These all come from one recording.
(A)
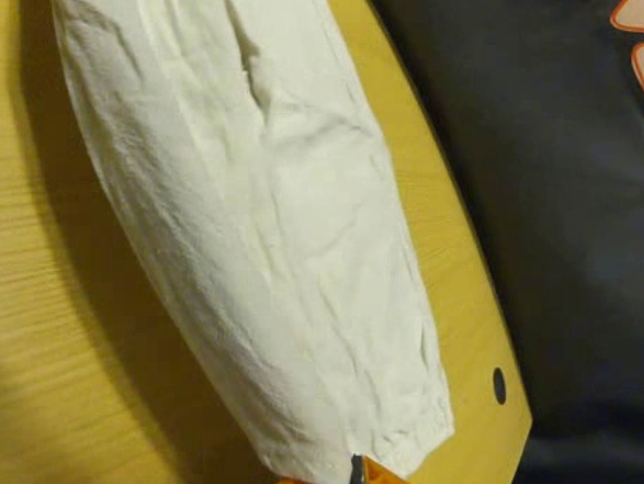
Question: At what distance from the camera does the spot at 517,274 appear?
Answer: roughly 67.2 cm

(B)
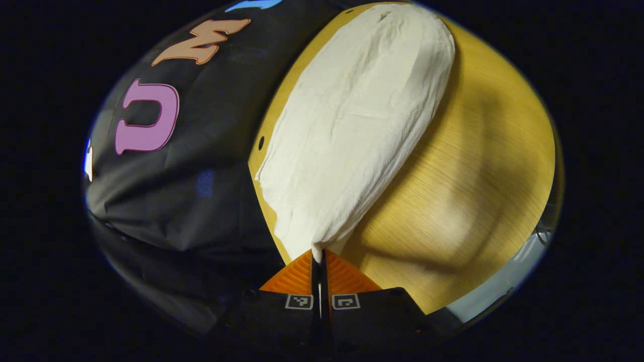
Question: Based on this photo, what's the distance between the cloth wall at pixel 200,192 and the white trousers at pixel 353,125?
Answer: roughly 63.0 cm

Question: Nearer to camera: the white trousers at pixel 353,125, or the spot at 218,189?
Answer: the white trousers at pixel 353,125

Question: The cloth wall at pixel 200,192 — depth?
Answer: roughly 51.7 cm

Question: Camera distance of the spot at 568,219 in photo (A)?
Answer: roughly 60.1 cm

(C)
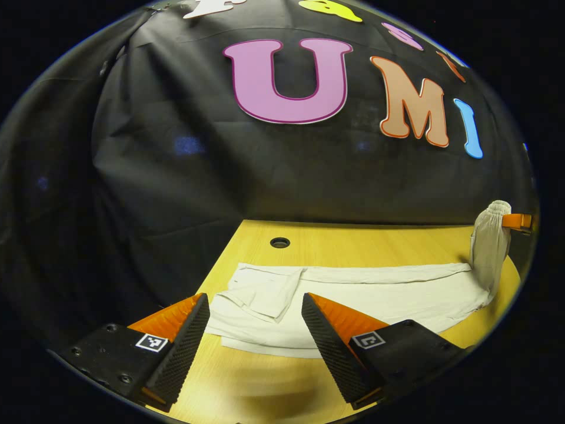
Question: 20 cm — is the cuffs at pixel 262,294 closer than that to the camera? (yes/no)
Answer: no

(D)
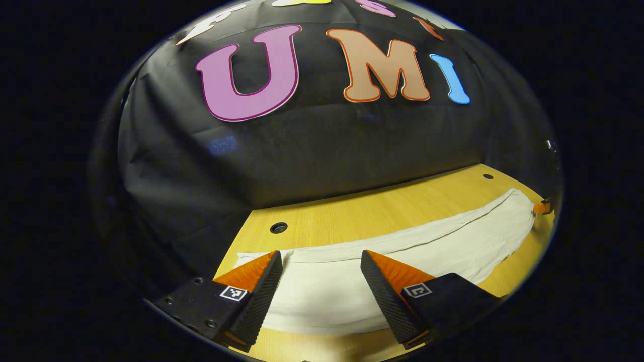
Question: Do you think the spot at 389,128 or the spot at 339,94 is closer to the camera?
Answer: the spot at 339,94

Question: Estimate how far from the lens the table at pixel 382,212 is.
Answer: roughly 40.2 cm

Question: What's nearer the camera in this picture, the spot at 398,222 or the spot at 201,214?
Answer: the spot at 398,222

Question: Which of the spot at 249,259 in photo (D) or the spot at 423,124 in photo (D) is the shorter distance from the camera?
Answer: the spot at 249,259 in photo (D)

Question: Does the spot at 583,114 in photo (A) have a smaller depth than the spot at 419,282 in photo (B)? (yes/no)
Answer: no

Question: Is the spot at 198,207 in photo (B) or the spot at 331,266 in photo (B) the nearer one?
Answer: the spot at 331,266 in photo (B)

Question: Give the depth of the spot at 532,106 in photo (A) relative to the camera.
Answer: roughly 60.0 cm

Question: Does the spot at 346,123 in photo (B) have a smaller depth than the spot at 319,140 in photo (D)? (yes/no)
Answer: yes

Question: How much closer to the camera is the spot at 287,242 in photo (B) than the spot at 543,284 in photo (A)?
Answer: 38.0 cm

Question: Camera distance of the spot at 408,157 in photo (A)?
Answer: roughly 57.3 cm

